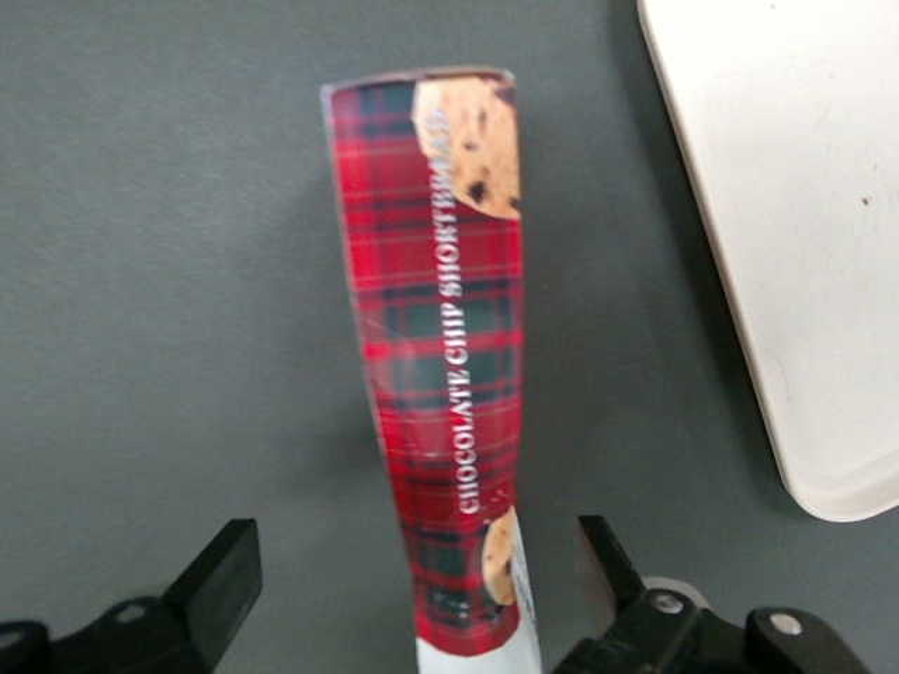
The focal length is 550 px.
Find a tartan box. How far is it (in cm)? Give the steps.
Pixel: (443, 353)
Edges: (366, 378), (522, 369)
Size in pixels = √((522 − 366)² + (378 − 369)²) = 156 px
True size ≈ 3.5 cm
Depth = focal length × true size ÷ size in pixels = 550 × 3.5 ÷ 156 = 12.3 cm
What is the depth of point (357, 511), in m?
0.224
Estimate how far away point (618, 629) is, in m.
0.095
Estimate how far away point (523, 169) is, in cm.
20.2
